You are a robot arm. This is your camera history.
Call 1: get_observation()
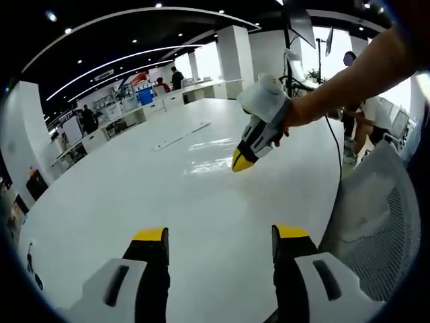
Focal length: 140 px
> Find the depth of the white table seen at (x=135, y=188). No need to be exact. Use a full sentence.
The camera's distance to the white table seen at (x=135, y=188) comes out to 0.4 m.
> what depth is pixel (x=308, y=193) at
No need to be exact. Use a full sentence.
Pixel (x=308, y=193) sits 0.3 m from the camera.
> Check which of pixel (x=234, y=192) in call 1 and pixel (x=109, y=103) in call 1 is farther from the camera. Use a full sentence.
Given pixel (x=234, y=192) in call 1 and pixel (x=109, y=103) in call 1, the farther one from the lens is pixel (x=109, y=103) in call 1.
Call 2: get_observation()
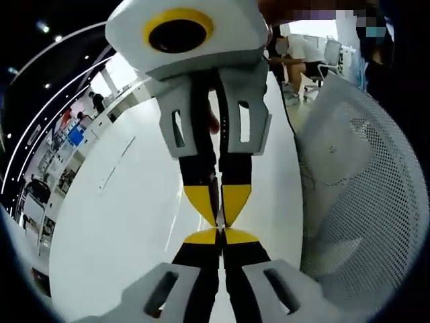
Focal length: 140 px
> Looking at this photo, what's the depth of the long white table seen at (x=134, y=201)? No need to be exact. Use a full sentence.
The z-distance from the camera to the long white table seen at (x=134, y=201) is 0.3 m.
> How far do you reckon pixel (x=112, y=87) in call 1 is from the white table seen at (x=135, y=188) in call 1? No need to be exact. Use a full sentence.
From pixel (x=112, y=87) in call 1 to the white table seen at (x=135, y=188) in call 1 it is 7.1 m.
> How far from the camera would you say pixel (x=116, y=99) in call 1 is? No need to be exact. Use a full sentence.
Relative to the camera, pixel (x=116, y=99) in call 1 sits at a depth of 4.8 m.
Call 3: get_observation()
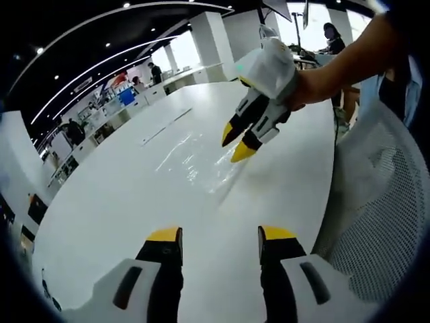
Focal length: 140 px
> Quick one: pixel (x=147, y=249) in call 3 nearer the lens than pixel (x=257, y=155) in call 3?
Yes.
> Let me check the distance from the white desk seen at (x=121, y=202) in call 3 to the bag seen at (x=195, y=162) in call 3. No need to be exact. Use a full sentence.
The white desk seen at (x=121, y=202) in call 3 and the bag seen at (x=195, y=162) in call 3 sit about 0.2 m from each other.
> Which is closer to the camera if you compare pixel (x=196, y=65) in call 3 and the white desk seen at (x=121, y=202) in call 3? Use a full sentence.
Depth-wise, of pixel (x=196, y=65) in call 3 and the white desk seen at (x=121, y=202) in call 3, the nearer is the white desk seen at (x=121, y=202) in call 3.
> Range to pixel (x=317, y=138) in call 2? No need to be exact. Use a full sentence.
Measured from the camera, pixel (x=317, y=138) in call 2 is 0.2 m away.
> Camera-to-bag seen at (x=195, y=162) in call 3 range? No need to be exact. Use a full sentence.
The bag seen at (x=195, y=162) in call 3 has a depth from the camera of 0.3 m.
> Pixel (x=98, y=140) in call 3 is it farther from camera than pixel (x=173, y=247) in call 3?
Yes.
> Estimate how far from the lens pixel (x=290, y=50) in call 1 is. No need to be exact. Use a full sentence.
Measured from the camera, pixel (x=290, y=50) in call 1 is 0.7 m away.
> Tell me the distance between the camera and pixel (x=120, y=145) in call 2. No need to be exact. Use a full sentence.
In camera coordinates, pixel (x=120, y=145) in call 2 has a depth of 0.5 m.
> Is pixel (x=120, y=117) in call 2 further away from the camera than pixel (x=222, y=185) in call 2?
Yes.
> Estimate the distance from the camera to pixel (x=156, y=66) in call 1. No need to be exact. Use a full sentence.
From where the picture was taken, pixel (x=156, y=66) in call 1 is about 5.3 m away.
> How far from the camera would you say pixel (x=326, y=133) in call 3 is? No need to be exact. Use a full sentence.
The estimated depth of pixel (x=326, y=133) in call 3 from the camera is 0.3 m.
